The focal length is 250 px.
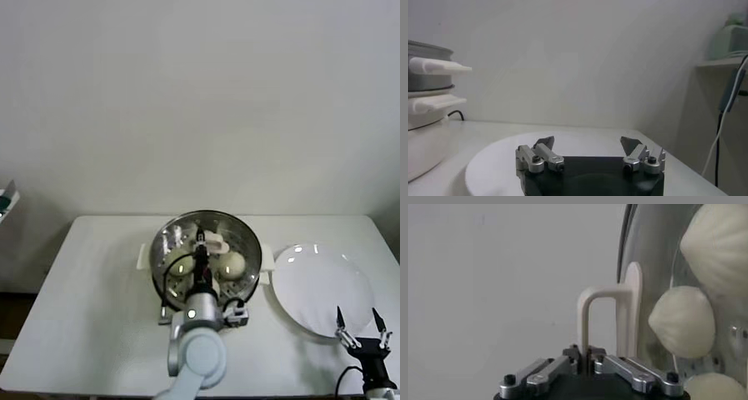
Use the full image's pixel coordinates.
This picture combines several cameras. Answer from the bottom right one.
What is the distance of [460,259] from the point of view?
0.505 metres

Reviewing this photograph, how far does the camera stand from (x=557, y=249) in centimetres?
51.0

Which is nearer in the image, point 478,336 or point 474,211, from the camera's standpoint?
point 474,211

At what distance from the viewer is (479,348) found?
533 millimetres

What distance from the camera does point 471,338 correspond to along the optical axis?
1.737 ft

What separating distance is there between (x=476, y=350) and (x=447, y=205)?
31.2 centimetres

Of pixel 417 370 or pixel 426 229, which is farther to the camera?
pixel 417 370

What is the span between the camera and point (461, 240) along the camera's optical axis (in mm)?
499

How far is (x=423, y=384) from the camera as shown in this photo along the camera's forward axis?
0.540m

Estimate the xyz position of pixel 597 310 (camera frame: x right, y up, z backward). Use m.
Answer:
(0.042, -0.018, -0.536)

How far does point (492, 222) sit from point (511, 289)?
0.143 metres

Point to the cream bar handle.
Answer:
(584, 319)

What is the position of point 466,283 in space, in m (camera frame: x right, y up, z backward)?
(-0.237, 0.039, -0.512)

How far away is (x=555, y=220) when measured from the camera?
500mm

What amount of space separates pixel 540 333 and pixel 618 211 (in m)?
0.304

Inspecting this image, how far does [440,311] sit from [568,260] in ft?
0.972

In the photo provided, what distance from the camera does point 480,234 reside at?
1.632 feet
